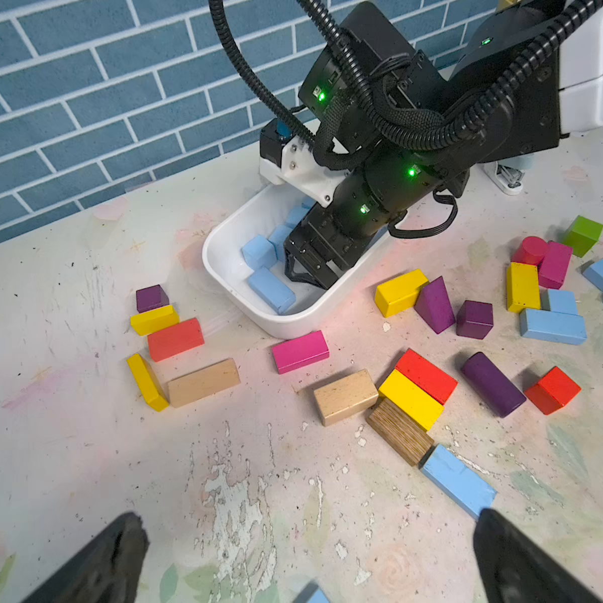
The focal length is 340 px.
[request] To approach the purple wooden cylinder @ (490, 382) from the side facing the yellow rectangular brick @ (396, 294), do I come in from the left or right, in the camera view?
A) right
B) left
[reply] B
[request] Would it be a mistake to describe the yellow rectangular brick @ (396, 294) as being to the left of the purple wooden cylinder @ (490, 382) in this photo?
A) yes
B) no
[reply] B
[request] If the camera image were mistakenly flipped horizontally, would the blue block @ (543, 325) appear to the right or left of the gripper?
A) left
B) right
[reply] A
